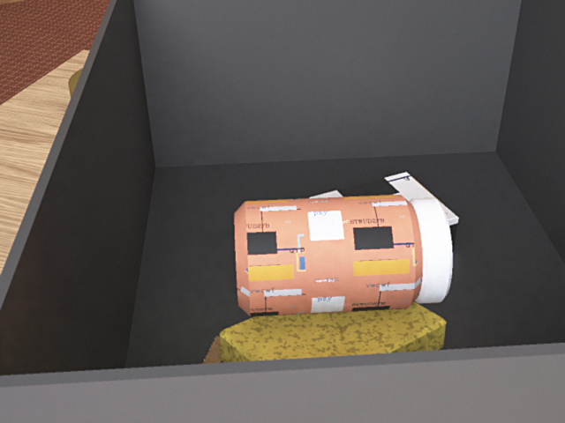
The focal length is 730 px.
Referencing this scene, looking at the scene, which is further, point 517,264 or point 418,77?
point 418,77

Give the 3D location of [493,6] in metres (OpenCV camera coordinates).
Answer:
(0.160, -0.156, 0.557)

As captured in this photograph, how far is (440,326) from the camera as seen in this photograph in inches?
15.30

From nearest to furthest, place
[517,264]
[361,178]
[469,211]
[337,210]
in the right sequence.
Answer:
[337,210], [517,264], [469,211], [361,178]

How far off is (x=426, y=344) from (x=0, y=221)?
0.346 meters

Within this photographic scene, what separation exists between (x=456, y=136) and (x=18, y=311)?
456 millimetres

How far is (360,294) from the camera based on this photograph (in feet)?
1.216

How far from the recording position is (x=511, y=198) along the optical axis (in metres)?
0.569

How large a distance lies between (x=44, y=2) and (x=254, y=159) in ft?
10.500

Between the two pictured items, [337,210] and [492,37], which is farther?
[492,37]

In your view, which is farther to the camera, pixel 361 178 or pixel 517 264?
pixel 361 178

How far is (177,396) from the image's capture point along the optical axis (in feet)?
0.668

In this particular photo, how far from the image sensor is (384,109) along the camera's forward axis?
60.1cm

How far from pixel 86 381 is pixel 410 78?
0.445 m

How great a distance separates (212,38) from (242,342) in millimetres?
273

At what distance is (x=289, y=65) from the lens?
57.3 centimetres

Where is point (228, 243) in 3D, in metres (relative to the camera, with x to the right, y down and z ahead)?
(-0.039, 0.023, 0.527)

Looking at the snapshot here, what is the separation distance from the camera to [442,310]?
46.5 cm

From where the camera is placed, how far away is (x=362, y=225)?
0.368 metres

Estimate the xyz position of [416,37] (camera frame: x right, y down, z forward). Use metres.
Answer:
(0.104, -0.135, 0.567)

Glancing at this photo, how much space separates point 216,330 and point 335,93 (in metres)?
0.233

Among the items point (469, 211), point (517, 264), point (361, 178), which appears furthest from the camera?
point (361, 178)

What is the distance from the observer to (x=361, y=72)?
1.905ft
